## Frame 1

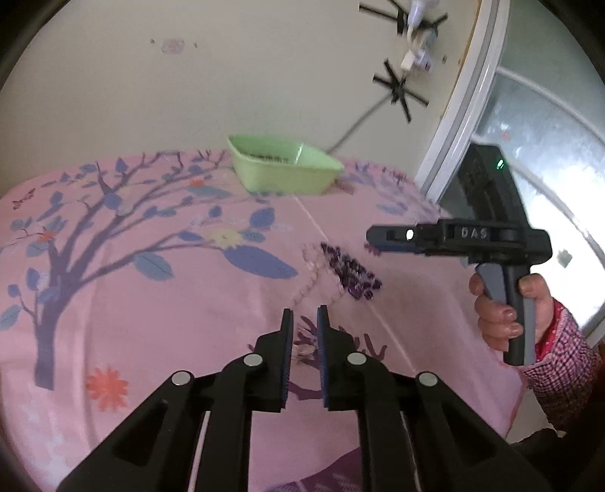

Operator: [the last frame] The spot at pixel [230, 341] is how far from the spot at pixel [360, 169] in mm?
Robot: 548
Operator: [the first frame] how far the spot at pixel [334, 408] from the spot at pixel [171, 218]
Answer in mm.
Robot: 239
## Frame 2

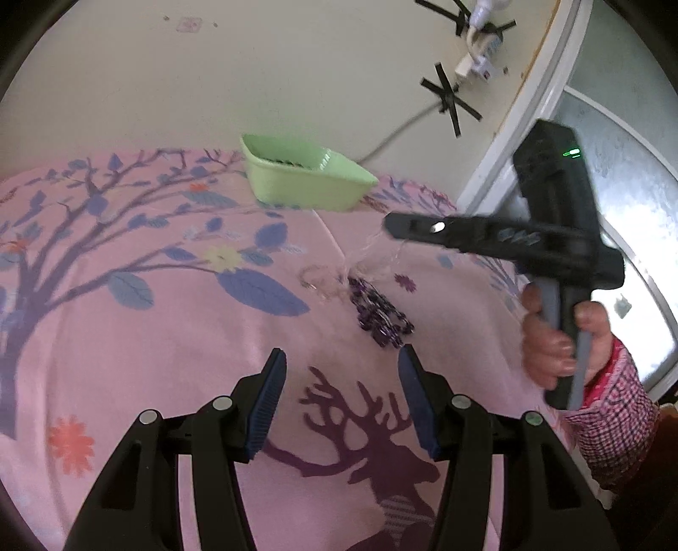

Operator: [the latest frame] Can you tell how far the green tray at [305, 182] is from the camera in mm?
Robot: 270
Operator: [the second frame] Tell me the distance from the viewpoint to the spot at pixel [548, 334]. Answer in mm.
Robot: 136
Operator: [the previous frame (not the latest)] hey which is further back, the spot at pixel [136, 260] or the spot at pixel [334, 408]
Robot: spot at pixel [136, 260]
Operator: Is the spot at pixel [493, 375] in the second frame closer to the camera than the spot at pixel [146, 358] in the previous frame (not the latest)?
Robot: Nope
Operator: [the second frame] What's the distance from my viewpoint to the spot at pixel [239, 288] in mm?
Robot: 177
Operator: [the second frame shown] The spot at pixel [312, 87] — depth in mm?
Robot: 321
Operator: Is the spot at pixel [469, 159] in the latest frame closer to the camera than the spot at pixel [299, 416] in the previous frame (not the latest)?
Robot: Nope
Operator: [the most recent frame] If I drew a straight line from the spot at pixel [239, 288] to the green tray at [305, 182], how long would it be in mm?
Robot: 153
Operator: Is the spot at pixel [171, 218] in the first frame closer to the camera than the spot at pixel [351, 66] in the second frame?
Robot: Yep
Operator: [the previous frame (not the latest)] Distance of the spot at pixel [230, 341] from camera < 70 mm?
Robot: Nope
